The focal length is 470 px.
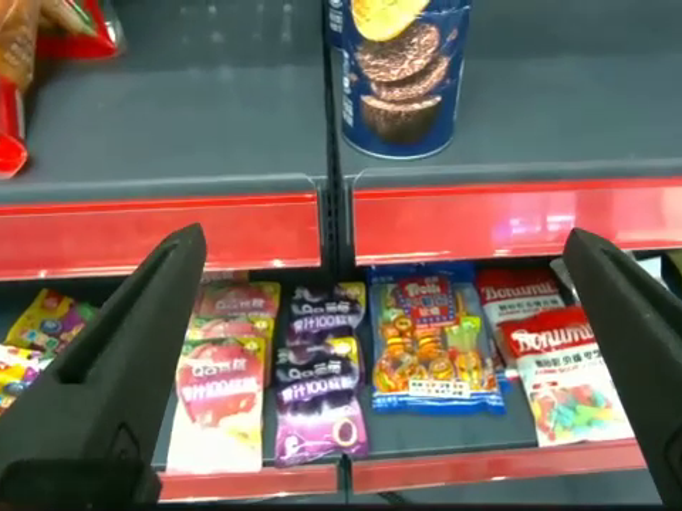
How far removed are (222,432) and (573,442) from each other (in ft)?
1.371

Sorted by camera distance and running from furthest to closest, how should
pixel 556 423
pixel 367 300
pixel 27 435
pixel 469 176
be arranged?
pixel 367 300, pixel 556 423, pixel 469 176, pixel 27 435

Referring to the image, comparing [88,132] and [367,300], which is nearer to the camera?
[88,132]

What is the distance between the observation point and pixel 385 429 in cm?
55.8

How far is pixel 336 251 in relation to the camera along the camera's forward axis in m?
0.261

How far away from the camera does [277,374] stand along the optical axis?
60.3cm

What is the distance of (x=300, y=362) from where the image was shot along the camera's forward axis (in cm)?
61.0

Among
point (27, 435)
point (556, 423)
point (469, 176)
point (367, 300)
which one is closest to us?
point (27, 435)

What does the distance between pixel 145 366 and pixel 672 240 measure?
276 mm

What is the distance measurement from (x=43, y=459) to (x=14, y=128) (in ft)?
0.886

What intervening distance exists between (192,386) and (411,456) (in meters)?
0.276

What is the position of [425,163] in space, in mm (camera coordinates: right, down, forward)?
(44, -48, 247)

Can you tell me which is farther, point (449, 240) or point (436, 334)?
point (436, 334)

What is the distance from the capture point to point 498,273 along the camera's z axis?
2.354ft

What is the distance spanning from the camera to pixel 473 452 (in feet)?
1.787

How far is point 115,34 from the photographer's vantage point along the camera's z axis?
350 millimetres

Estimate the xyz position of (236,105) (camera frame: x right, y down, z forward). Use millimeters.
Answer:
(-66, -93, 296)

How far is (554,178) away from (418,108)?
81mm

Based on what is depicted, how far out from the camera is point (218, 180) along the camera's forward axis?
0.795ft

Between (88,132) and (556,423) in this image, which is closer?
(88,132)

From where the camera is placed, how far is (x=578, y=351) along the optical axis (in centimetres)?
58.2

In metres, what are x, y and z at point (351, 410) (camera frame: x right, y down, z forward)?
(0.012, 0.189, 0.561)

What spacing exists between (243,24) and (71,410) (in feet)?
1.226
